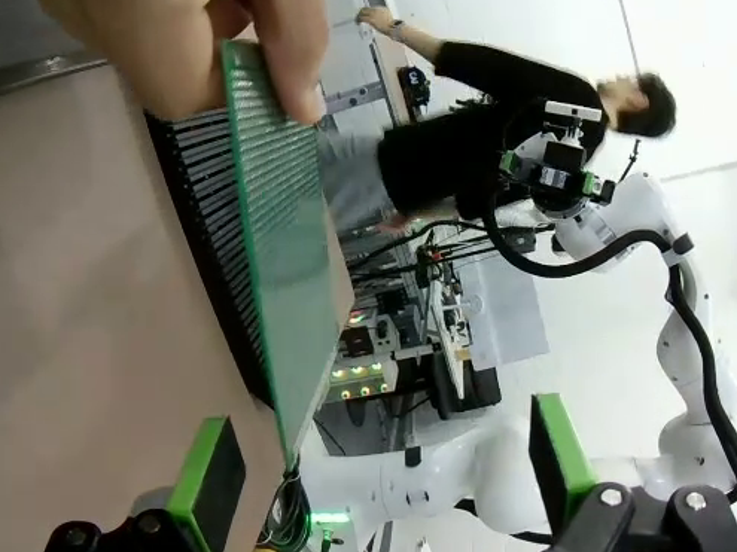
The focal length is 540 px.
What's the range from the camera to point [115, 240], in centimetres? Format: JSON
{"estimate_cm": 36.5}
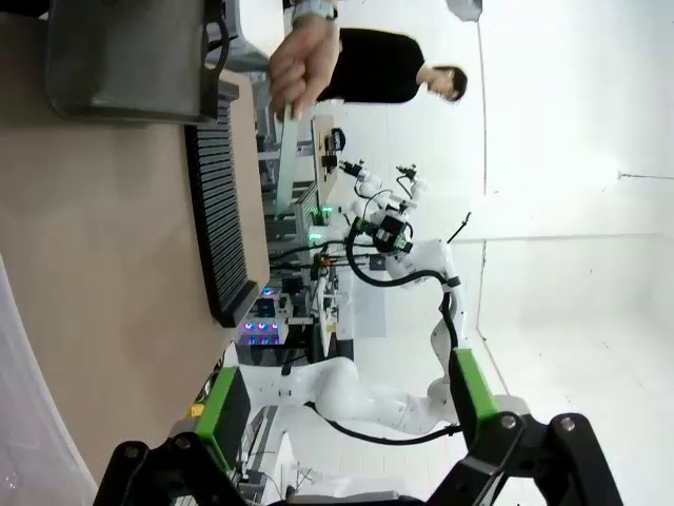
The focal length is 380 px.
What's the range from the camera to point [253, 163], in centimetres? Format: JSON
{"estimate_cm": 99.4}
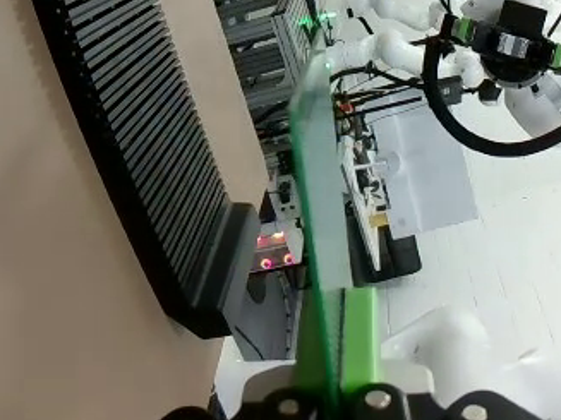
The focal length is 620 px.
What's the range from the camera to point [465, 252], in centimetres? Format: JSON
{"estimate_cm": 420.3}
